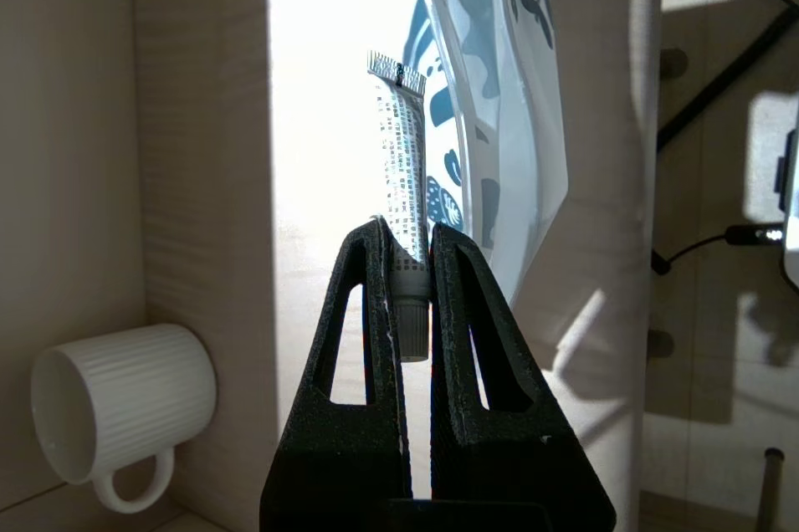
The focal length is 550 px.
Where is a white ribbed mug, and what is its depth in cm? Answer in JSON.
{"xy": [121, 396], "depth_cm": 34.2}
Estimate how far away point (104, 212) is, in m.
0.42
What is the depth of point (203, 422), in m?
0.40
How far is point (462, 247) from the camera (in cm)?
12.6
